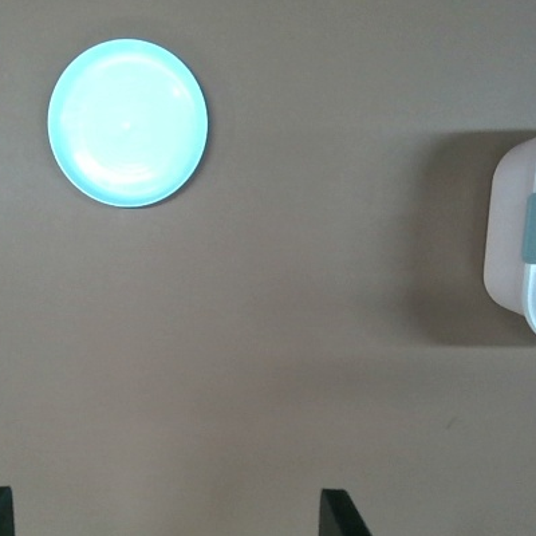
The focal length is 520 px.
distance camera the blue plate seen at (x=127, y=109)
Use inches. 23.8 inches
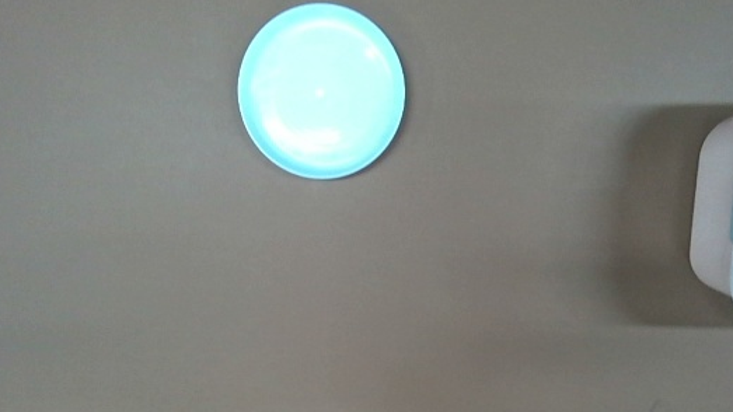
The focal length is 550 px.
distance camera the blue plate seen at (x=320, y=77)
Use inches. 23.8 inches
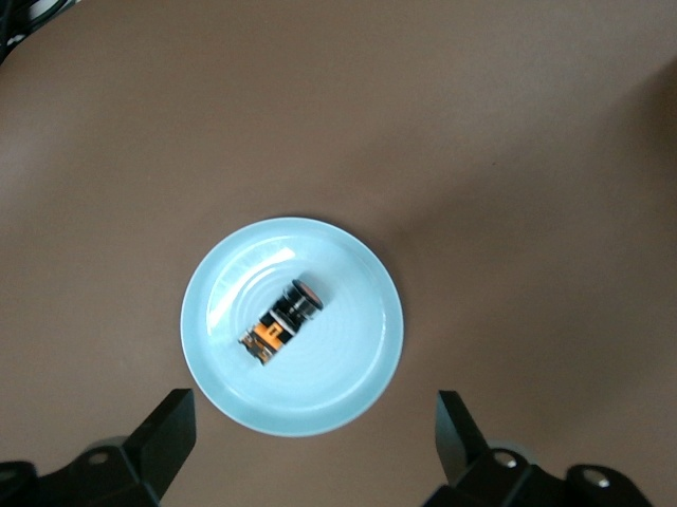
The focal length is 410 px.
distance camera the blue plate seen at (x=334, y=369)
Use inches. 14.1 inches
